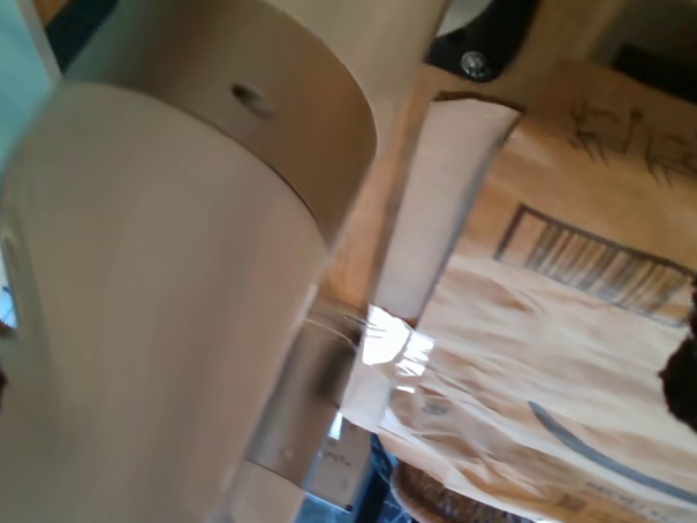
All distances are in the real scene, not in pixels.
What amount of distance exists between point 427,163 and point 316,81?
0.339 ft

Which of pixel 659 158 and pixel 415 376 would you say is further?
pixel 415 376

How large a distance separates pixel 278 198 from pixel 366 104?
1.82 inches

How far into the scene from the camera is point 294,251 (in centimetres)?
18.1

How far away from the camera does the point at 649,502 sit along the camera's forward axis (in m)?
0.57

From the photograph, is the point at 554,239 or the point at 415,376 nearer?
the point at 554,239

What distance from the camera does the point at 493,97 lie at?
0.24 metres

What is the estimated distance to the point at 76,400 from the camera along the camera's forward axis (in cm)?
14.5

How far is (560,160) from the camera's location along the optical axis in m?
0.23

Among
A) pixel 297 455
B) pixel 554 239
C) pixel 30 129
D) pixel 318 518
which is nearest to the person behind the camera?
pixel 30 129

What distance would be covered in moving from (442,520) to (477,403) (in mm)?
1098

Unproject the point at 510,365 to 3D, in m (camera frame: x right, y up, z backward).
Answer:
(0.109, -0.070, -0.469)

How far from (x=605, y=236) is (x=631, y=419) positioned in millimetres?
258

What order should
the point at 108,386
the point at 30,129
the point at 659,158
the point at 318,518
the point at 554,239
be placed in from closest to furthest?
the point at 108,386 < the point at 30,129 < the point at 659,158 < the point at 554,239 < the point at 318,518

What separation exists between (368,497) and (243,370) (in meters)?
2.59

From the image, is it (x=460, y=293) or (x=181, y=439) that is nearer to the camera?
(x=181, y=439)

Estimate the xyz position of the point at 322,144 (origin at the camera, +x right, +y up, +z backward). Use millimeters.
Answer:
(-7, 31, -188)

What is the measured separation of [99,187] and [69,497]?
0.218ft

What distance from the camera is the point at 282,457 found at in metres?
0.66

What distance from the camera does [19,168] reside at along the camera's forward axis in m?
0.17

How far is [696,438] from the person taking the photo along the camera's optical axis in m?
0.45

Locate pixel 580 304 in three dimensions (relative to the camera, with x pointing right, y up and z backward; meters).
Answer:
(0.108, -0.020, -0.328)

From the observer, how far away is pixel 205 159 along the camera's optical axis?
0.550ft
